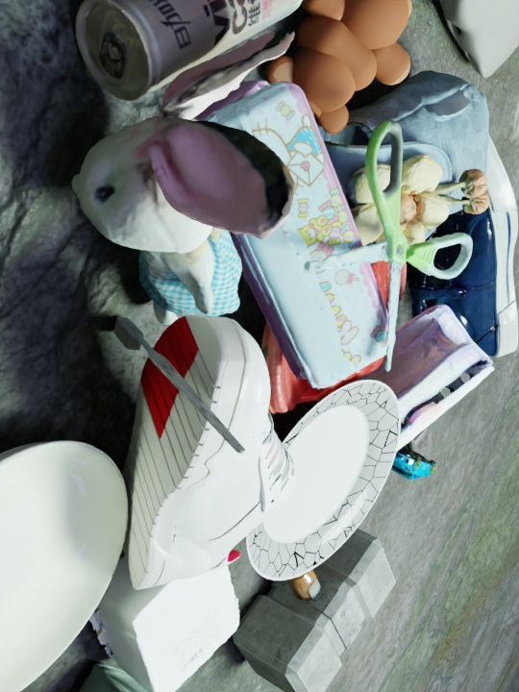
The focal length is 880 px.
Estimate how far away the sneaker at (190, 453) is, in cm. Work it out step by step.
Edge pixels: (200, 315), (195, 576)
Actual size across the view ≈ 16.8 cm
Apparent size = √((200 − 195)² + (576 − 315)²) = 261 px
Distance from the camera = focal length × actual size ÷ apparent size = 880 × 16.8 ÷ 261 = 56.6 cm
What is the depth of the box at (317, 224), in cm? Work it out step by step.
Edge pixels: (241, 90), (347, 379)
Actual size across the view ≈ 20.6 cm
Apparent size = √((347 − 241)² + (379 − 90)²) = 308 px
Distance from the camera = focal length × actual size ÷ apparent size = 880 × 20.6 ÷ 308 = 58.9 cm
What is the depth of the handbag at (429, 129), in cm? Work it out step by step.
Edge pixels: (324, 144), (490, 116)
Actual size across the view ≈ 13.0 cm
Apparent size = √((490 − 324)² + (144 − 116)²) = 168 px
Distance from the camera = focal length × actual size ÷ apparent size = 880 × 13.0 ÷ 168 = 68.1 cm
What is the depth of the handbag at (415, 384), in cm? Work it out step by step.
Edge pixels: (340, 394), (442, 304)
Actual size across the view ≈ 12.9 cm
Apparent size = √((442 − 340)² + (394 − 304)²) = 136 px
Distance from the camera = focal length × actual size ÷ apparent size = 880 × 12.9 ÷ 136 = 83.5 cm
